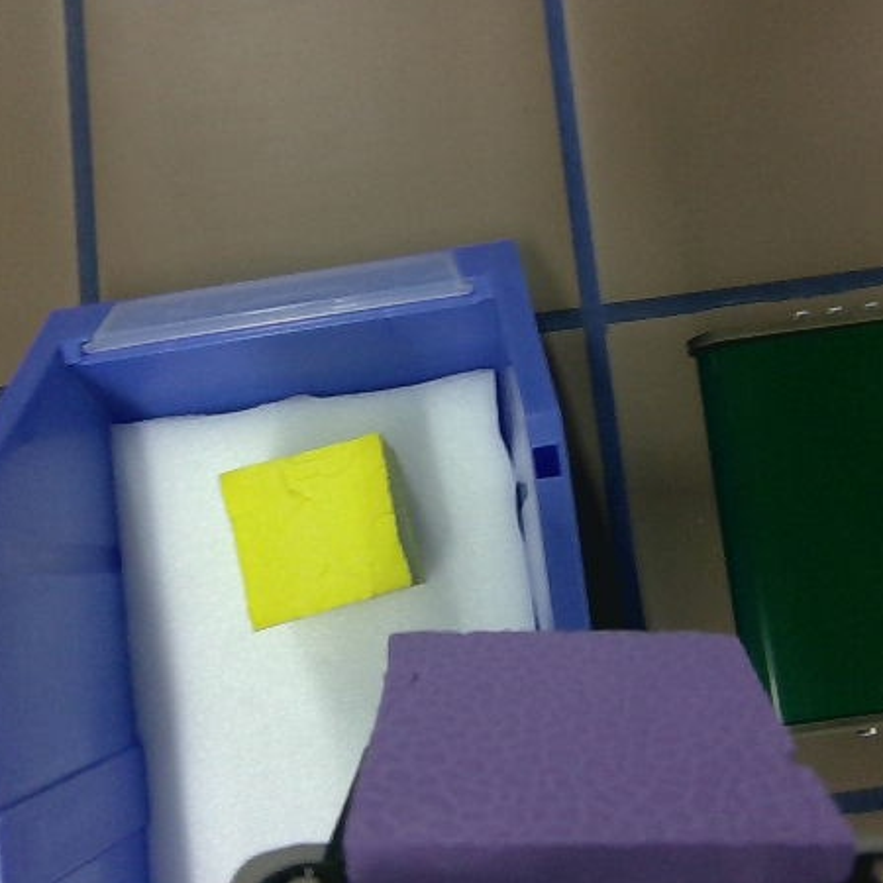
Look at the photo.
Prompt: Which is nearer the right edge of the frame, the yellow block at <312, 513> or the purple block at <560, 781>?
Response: the purple block

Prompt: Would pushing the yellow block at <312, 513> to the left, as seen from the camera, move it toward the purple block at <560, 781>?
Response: no

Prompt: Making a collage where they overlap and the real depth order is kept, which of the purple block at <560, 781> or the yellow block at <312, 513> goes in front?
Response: the purple block

